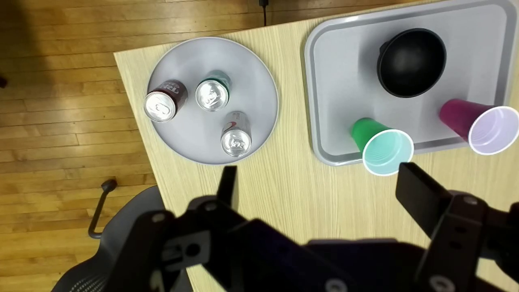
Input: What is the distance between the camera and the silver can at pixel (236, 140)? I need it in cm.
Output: 52.7
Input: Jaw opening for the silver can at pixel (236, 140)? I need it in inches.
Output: 2.0
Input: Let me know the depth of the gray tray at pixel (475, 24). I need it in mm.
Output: 569
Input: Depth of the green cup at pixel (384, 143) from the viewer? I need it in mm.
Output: 607
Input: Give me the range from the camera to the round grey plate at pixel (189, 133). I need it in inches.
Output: 24.7
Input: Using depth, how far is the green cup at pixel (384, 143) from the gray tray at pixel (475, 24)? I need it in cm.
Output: 28.0
